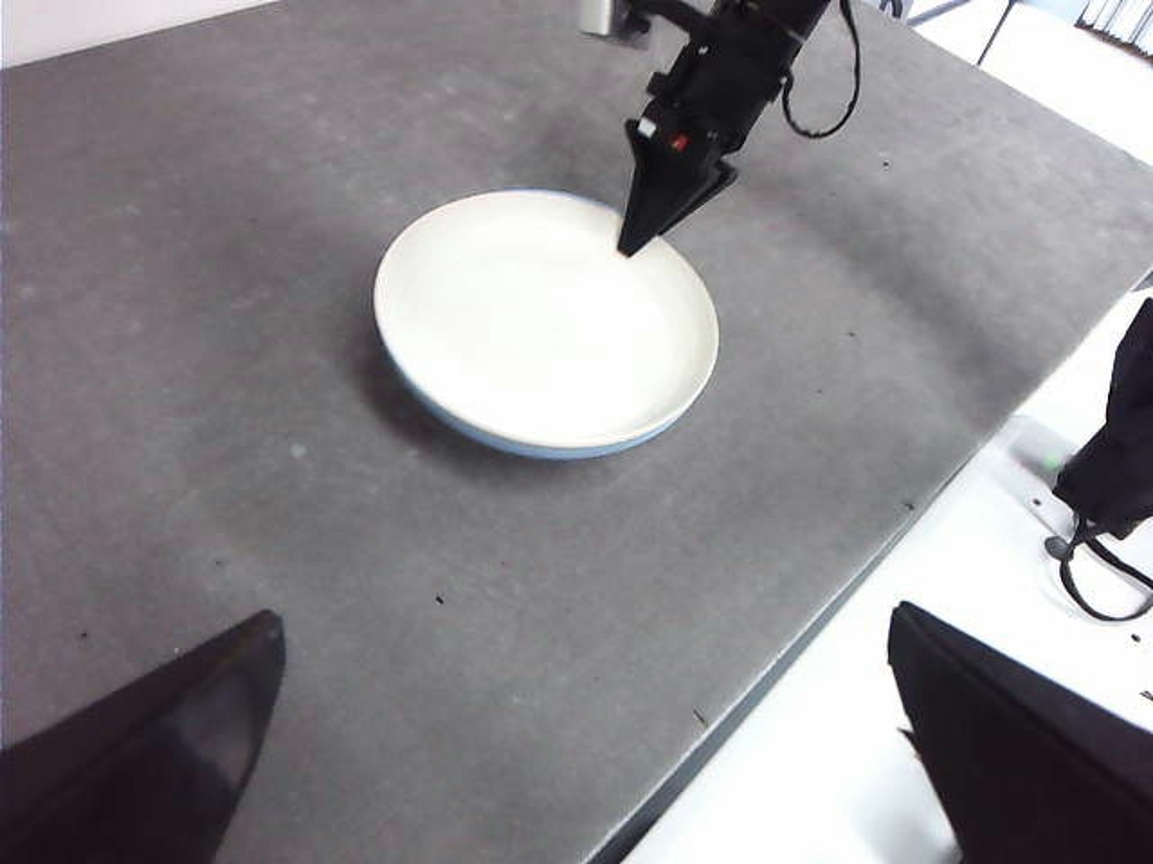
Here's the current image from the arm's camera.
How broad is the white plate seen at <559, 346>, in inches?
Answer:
about 8.4in
